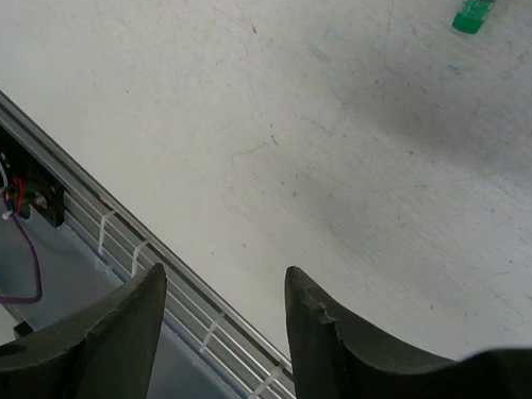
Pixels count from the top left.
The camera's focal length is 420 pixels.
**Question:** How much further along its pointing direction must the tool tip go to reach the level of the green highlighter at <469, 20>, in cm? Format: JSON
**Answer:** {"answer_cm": 6.8}

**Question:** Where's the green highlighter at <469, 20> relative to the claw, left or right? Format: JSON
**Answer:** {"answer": "right"}

